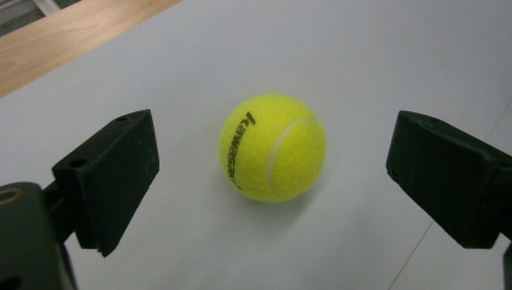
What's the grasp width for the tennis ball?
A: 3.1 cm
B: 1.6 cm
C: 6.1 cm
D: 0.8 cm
C
